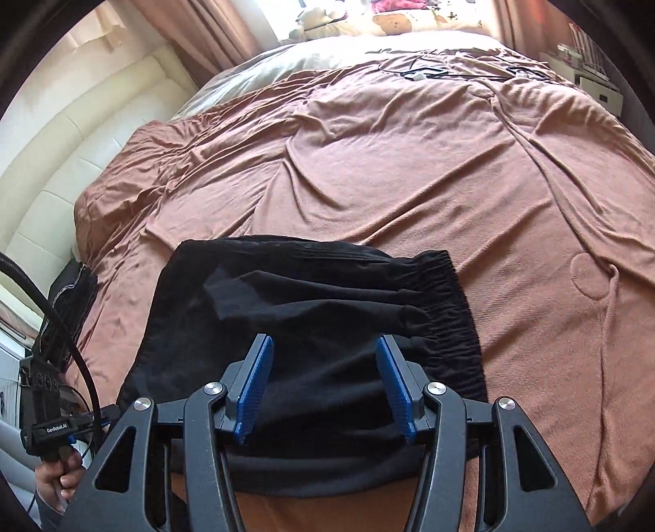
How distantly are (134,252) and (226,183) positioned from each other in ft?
0.901

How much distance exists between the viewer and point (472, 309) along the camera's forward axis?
0.584 feet

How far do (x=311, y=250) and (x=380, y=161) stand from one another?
0.563 ft

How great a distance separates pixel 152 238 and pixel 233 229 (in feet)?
0.840

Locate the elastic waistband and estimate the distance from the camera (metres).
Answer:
(455, 310), 0.166 metres

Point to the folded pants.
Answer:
(319, 303)

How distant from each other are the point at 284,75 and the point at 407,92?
1.627ft

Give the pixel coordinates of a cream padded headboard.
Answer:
(82, 155)

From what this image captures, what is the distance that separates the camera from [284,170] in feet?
1.226

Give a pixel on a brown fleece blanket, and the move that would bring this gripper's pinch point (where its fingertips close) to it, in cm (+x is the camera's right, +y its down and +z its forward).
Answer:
(409, 172), offset (10.0, -15.9, 15.2)

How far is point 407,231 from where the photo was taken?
0.240 m

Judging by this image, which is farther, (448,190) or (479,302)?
(448,190)

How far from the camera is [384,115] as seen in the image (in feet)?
1.170

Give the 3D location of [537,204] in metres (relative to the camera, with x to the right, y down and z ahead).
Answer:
(0.223, -0.075, 0.197)

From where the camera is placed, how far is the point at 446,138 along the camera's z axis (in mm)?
297

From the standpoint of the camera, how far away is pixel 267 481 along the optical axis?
0.147 meters

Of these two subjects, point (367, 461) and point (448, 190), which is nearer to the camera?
point (367, 461)

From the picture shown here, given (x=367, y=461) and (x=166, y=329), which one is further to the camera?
(x=166, y=329)

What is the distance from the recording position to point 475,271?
0.192 metres

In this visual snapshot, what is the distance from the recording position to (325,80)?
0.544 metres

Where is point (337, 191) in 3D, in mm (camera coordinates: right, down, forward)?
(15, -101, 300)
